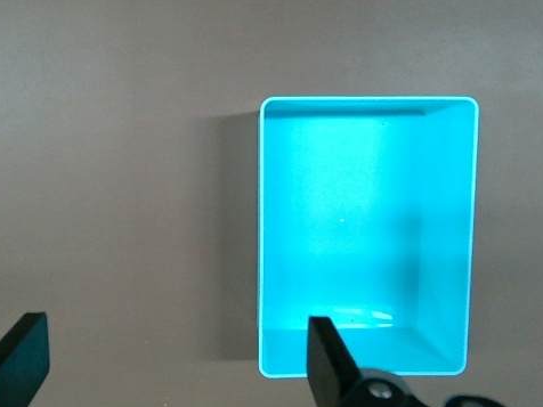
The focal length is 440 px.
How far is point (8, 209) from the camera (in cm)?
58.9
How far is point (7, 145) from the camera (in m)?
0.583
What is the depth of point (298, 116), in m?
0.583
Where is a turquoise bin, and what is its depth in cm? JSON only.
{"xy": [366, 177], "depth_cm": 59.0}
